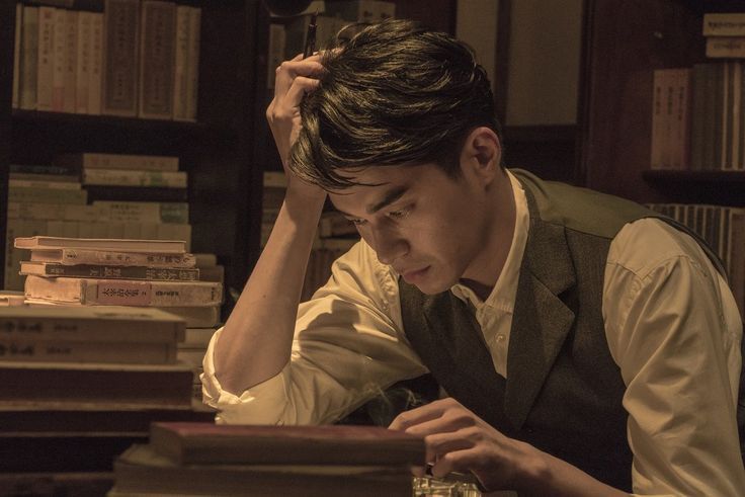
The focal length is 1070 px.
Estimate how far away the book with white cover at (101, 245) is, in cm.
147.9
